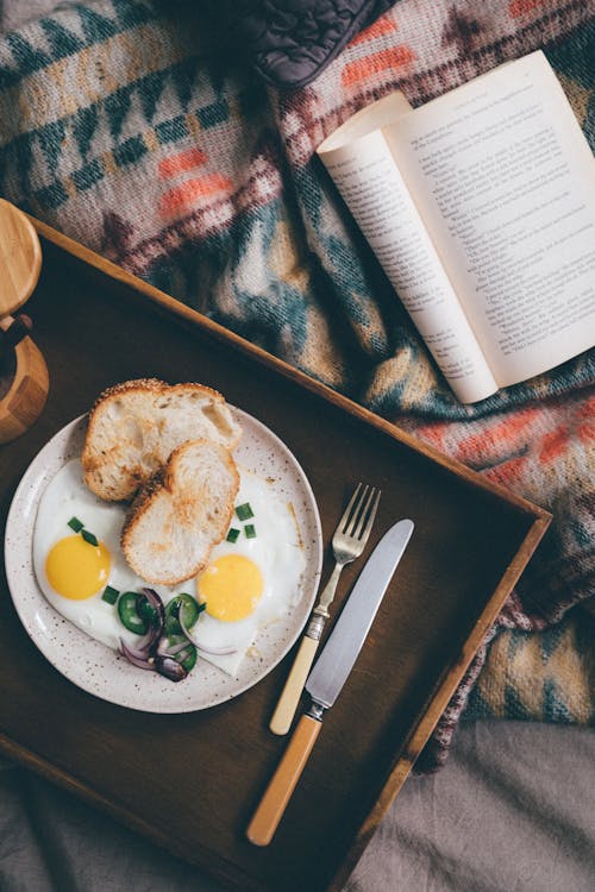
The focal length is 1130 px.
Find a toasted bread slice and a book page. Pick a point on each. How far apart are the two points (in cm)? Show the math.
Toasted bread slice: pixel (149, 432), depth ≈ 75.8 cm
Book page: pixel (409, 258), depth ≈ 79.9 cm
Difference in the image plane ≈ 21.8 cm
Depth difference = 79.9 − 75.8 = 4.1 cm
Total distance = √(difference in the image plane² + depth difference²) = √(21.8² + 4.1²) = 22.2 cm
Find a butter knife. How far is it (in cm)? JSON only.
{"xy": [330, 677], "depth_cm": 75.3}
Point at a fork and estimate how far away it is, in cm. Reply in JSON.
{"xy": [343, 554], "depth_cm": 76.6}
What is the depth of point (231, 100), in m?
0.801
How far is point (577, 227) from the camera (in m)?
0.803
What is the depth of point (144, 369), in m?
0.788
